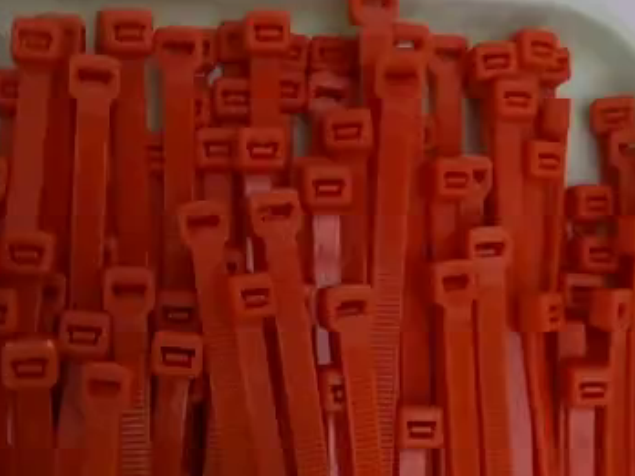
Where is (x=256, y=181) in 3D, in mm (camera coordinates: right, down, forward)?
(-12, -11, 136)

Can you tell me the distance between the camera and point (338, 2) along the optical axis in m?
0.149

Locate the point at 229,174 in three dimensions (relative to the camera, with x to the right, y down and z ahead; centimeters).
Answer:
(-1.7, -1.2, 13.8)

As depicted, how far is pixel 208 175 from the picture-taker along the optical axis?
0.450 ft

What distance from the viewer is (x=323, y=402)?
0.131m

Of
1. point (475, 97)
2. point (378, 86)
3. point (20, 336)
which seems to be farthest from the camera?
point (475, 97)

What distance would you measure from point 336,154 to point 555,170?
0.049m

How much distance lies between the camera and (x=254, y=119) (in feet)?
0.457

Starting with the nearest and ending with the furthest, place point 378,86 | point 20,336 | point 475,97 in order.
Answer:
point 20,336 < point 378,86 < point 475,97

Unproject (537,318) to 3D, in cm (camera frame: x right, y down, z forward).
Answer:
(4.3, 1.6, 14.5)

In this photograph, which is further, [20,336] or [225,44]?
[225,44]

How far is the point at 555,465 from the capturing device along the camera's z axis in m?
0.147

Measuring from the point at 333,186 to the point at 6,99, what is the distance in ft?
0.207

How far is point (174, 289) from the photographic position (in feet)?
0.433

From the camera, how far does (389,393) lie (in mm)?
138

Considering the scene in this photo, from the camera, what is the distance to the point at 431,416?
0.449 feet

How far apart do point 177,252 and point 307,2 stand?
0.058 m

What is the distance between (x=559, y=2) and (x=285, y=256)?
0.085 meters

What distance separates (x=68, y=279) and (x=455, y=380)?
0.248ft

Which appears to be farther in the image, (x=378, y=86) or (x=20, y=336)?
(x=378, y=86)

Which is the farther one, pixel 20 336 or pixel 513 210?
pixel 513 210

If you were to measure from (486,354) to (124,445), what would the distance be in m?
0.071

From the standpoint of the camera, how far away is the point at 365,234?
140 mm
